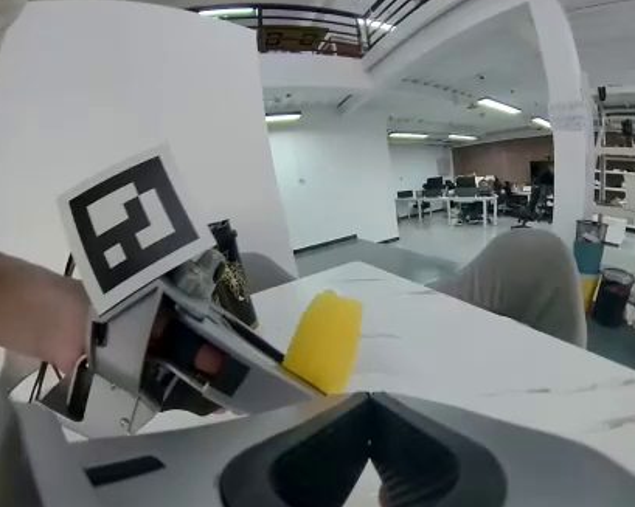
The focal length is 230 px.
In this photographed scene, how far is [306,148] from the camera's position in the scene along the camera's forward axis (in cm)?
403.7

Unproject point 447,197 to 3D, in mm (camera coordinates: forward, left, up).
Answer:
(4877, -2958, 1376)

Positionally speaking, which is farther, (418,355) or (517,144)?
(517,144)

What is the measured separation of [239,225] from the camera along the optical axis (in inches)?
48.94

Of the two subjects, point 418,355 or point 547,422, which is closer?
point 547,422

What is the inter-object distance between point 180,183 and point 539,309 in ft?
2.389

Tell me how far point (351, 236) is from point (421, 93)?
9.125ft

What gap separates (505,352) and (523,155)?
627.3 centimetres

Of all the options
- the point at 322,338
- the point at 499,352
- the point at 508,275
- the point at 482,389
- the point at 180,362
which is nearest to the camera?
the point at 180,362

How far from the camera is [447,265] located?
104.78 inches

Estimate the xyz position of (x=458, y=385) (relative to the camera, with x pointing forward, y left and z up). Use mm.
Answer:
(195, -146, -140)

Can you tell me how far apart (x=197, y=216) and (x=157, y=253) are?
0.083ft

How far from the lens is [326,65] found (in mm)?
2674

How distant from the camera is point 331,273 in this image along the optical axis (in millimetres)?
626

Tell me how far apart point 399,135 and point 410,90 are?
72.47 inches

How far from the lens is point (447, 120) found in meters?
4.656

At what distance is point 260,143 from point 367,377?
132.8 cm

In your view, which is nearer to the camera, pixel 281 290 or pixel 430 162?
pixel 281 290

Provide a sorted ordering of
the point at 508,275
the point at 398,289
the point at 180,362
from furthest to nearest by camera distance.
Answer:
1. the point at 508,275
2. the point at 398,289
3. the point at 180,362

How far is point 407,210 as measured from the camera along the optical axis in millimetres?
5798

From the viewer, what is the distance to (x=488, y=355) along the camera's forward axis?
217 millimetres

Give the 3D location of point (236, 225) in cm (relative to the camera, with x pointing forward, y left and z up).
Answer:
(123.4, 42.0, 14.7)

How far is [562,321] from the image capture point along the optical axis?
1.092ft
